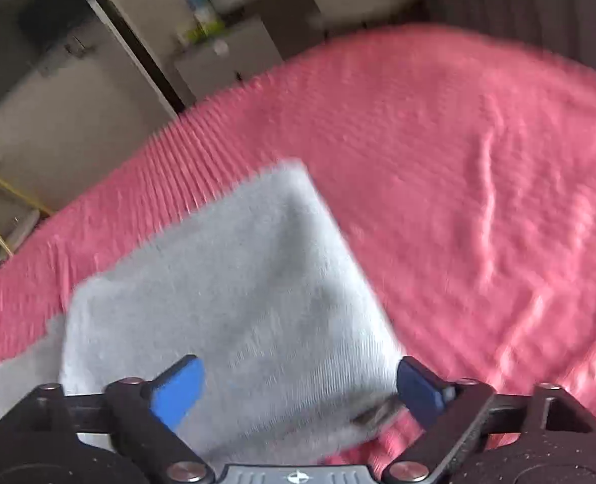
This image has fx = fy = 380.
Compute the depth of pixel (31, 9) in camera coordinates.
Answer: 124.3 cm
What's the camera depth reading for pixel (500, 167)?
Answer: 28.8 cm
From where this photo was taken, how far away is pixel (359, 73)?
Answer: 52.0 cm
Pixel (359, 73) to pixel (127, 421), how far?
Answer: 55.2 cm
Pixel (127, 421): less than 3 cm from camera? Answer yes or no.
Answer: no
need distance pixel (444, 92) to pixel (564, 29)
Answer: 86.0 cm
